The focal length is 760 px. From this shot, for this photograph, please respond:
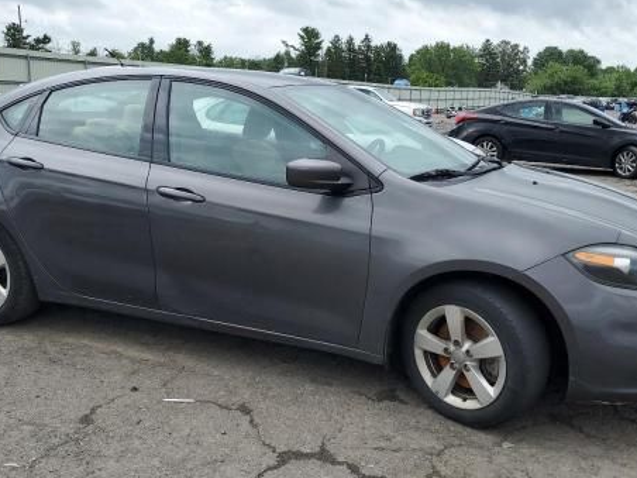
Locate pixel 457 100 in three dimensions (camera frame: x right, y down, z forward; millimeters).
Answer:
(10002, -9929, 55295)

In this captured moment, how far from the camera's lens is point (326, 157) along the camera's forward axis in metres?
3.51

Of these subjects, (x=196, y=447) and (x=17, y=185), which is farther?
(x=17, y=185)

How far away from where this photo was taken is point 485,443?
3.21 m

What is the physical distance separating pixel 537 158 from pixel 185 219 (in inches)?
471

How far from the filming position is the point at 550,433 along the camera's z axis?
3.35 m

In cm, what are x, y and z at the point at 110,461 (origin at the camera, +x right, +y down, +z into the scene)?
(-83, 88, 299)

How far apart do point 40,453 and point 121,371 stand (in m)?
0.86

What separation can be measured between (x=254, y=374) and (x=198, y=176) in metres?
1.03

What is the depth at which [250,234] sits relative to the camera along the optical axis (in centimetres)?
355

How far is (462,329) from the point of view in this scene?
128 inches

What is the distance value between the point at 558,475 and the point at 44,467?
2.03m

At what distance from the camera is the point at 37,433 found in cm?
320

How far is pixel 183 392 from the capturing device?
3628 millimetres

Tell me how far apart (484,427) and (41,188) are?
2.56 metres

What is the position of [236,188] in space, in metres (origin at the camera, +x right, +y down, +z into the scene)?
(-0.39, -0.24, 3.62)

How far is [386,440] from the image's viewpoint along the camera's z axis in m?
3.22

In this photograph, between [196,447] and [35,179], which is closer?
[196,447]

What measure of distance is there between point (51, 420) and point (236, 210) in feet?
4.10

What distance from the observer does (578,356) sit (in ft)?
10.1

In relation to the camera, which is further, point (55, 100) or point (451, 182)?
point (55, 100)
